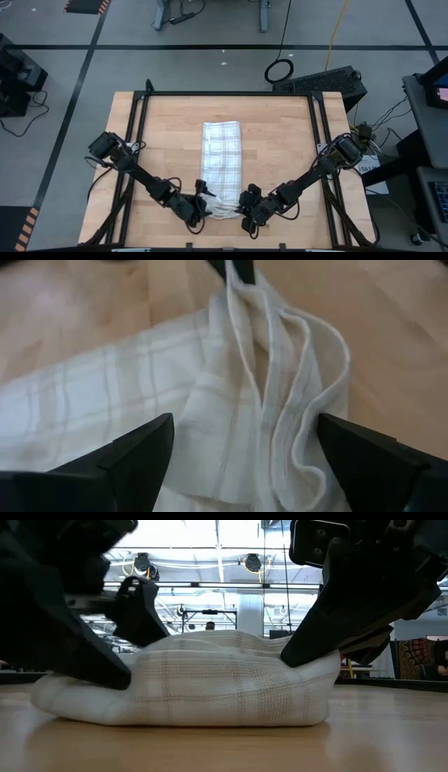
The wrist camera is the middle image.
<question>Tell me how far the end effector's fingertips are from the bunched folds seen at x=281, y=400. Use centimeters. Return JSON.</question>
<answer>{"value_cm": 2.7}</answer>
